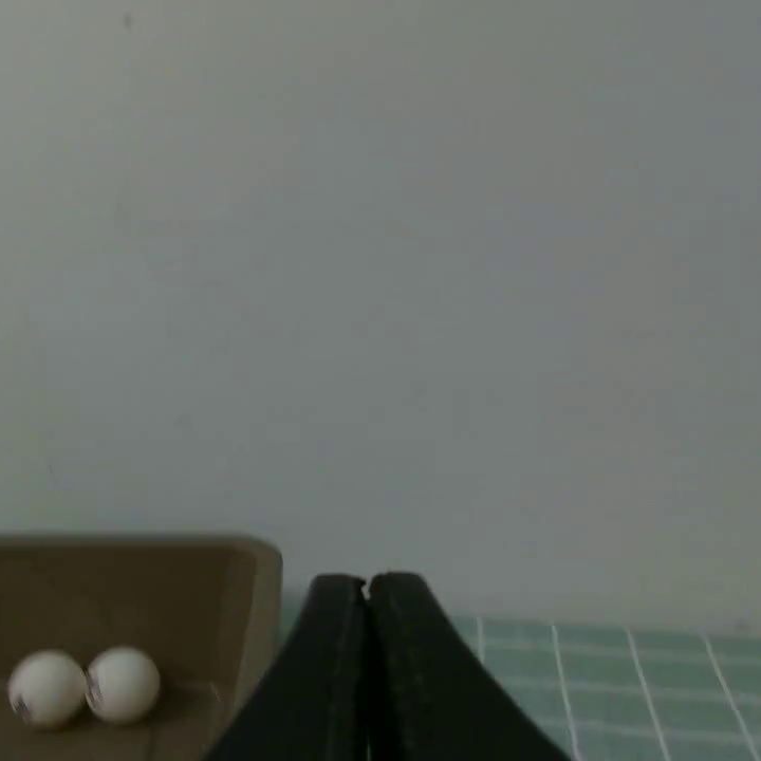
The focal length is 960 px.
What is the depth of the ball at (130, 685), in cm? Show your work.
True size ≈ 3.9 cm
Endpoints: (88, 685), (160, 685)
Size in pixels = 160 - 88 = 72 px
Distance = focal length × true size / size in pixels = 960 × 3.9 / 72 = 52.0 cm
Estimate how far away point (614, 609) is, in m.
0.636
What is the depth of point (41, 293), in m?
0.591
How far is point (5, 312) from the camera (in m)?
0.600
